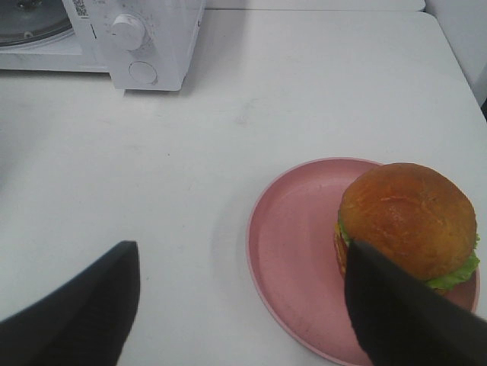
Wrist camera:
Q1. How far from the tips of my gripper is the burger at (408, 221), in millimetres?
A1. 212 millimetres, roughly.

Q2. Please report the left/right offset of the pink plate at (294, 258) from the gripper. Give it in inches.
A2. Approximately 2.1 inches to the right.

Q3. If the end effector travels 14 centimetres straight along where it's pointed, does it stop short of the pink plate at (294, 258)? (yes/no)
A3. Yes.

